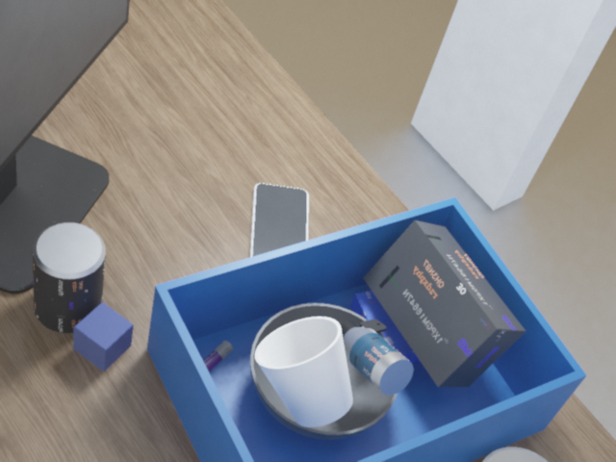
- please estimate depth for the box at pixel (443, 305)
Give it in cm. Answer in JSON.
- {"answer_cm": 108.1}
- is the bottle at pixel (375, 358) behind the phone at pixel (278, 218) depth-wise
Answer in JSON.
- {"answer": false}
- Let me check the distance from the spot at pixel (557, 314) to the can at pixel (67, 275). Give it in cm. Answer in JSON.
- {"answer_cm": 164.2}
